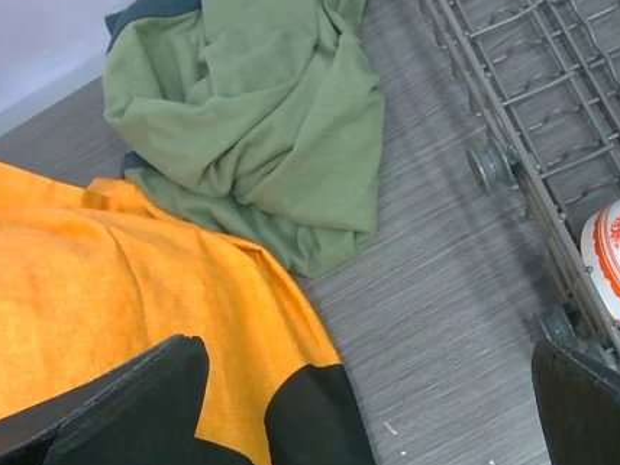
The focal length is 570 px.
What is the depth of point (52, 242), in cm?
29.7
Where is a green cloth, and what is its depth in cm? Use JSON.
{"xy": [245, 97], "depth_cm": 35.2}
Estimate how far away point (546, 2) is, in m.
0.404
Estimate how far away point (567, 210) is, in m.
0.372
